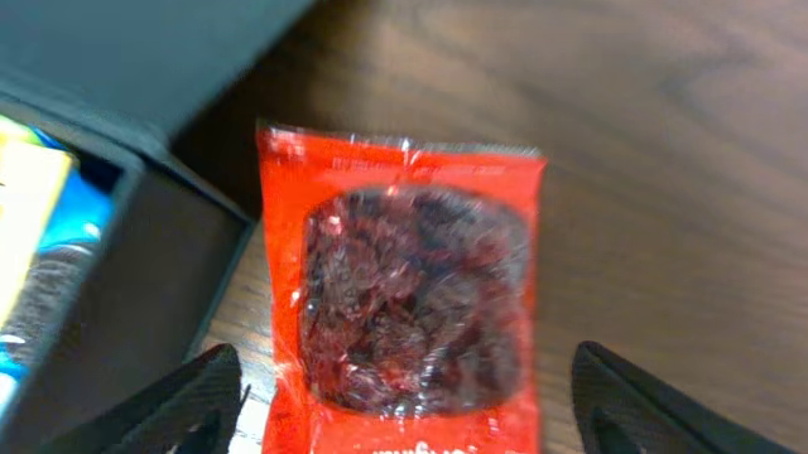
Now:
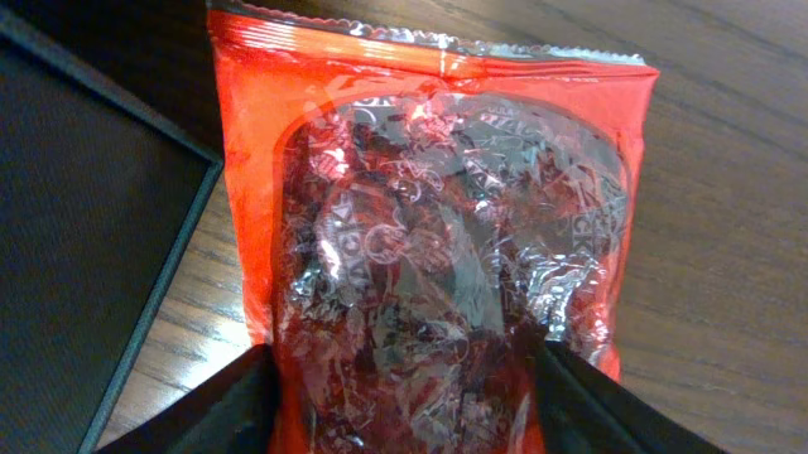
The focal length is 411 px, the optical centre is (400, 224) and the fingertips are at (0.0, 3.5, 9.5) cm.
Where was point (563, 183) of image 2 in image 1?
[484, 238]
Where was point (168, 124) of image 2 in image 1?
[232, 203]
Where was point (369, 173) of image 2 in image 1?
[356, 231]
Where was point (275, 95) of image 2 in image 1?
[301, 185]
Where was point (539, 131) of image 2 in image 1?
[468, 204]
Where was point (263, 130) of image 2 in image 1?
[293, 207]
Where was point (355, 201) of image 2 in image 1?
[347, 249]
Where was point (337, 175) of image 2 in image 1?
[336, 234]
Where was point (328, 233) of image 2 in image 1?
[331, 271]
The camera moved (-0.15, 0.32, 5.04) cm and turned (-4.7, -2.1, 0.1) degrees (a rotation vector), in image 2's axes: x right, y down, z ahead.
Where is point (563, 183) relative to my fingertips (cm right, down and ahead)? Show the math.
In image 1: (484, 238)
Lens distortion: small
Corrected for the turn = (484, 238) rotated by (4.7, 2.1, -0.1) degrees = (500, 204)
Parallax in x = 500 - 563 = -63 px
Pixels from centre = 500 - 400 = 100 px
Depth = (focal length · move right - pixels from centre · move ahead) / parallax = (411 · (-0.15) - 100 · 5.04) / (-63) = (-61.65 - 504) / (-63) = -565.65 / (-63) = 9.0 cm
Right of the camera = (x - centre x) · depth / focal length = (563 - 400) · 9.0 / 411 = 3.6 cm
Down from the camera = (y - centre y) · depth / focal length = (183 - 224) · 9.0 / 411 = -0.9 cm
Offset = (right, down, depth) - fingertips = (3.6, -0.9, 9.0) - (0.0, 3.5, 9.5) = (3.6, -4.4, -0.5) cm
Between the fingers? no
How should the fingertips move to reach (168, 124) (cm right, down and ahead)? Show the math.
In image 1: (232, 203)
Lens distortion: small
Corrected for the turn = (232, 203) rotated by (4.7, 2.1, -0.1) degrees = (248, 170)
Parallax in x = 248 - 168 = 80 px
Pixels from centre = 248 - 400 = -152 px
Depth = (focal length · move right - pixels from centre · move ahead) / parallax = (411 · (-0.15) - (-152) · 5.04) / 80 = (-61.65 - (-766.08)) / 80 = 704.43 / 80 = 8.8 cm
Right of the camera = (x - centre x) · depth / focal length = (168 - 400) · 8.8 / 411 = -5.0 cm
Down from the camera = (y - centre y) · depth / focal length = (124 - 224) · 8.8 / 411 = -2.1 cm
Offset = (right, down, depth) - fingertips = (-5.0, -2.1, 8.8) - (0.0, 3.5, 9.5) = (-5.0, -5.6, -0.7) cm
Between the fingers? no
